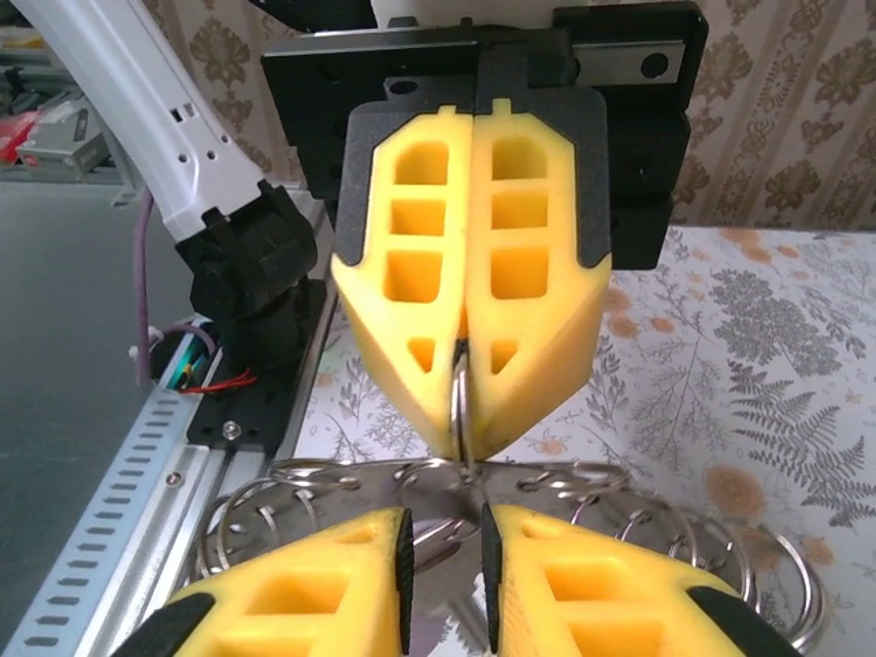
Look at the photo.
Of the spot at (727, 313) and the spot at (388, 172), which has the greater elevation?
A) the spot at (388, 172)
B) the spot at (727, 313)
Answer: A
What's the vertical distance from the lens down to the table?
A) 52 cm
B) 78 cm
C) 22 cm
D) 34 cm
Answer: D
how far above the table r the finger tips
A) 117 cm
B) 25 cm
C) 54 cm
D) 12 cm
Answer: B
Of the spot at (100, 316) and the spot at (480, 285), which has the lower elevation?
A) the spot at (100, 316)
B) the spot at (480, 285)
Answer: A
